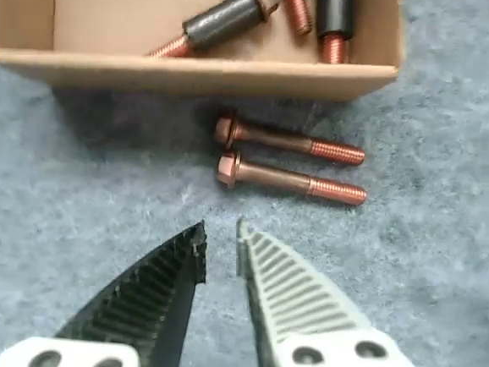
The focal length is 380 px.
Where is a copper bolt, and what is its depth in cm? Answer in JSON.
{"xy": [231, 128], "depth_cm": 17.7}
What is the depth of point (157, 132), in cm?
19.0
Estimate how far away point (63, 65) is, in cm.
14.1
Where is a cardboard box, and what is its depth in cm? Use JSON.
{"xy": [68, 30], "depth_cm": 18.8}
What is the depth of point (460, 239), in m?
0.192
